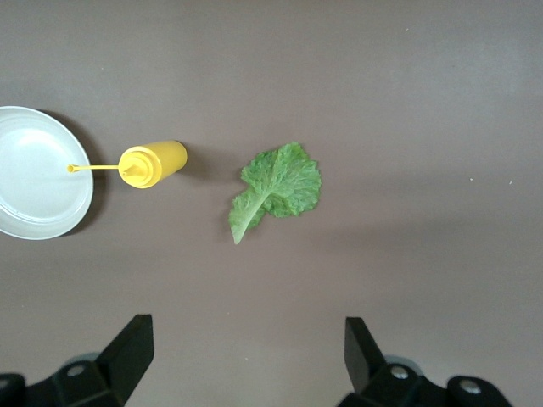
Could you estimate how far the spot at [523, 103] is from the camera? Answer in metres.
0.493 metres
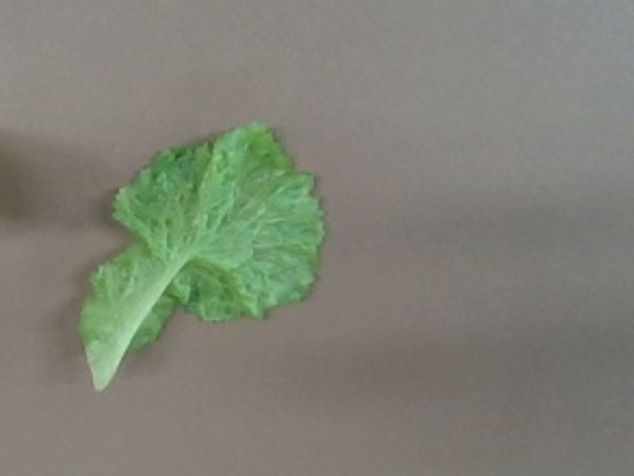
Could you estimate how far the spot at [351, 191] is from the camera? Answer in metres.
0.509 metres
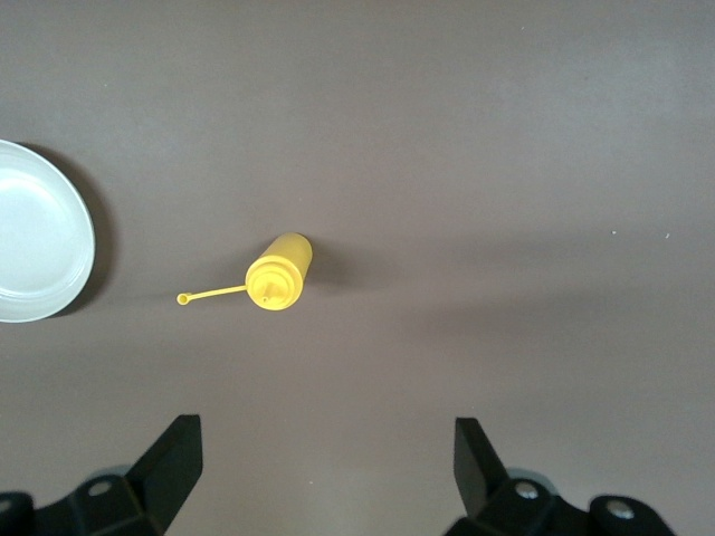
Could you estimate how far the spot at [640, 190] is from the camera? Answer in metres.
0.492 metres
